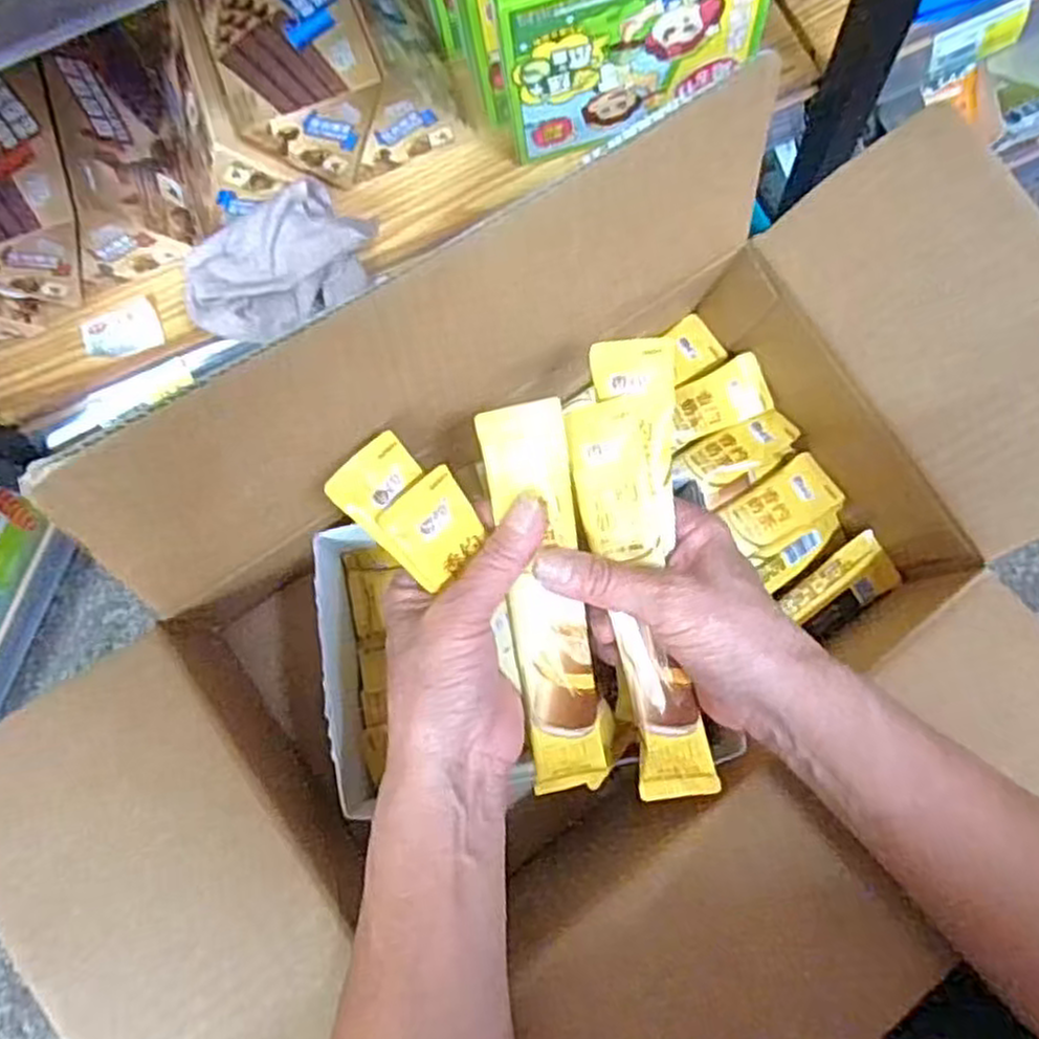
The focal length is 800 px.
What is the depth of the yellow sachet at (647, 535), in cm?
35.1
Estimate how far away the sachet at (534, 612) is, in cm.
35.3
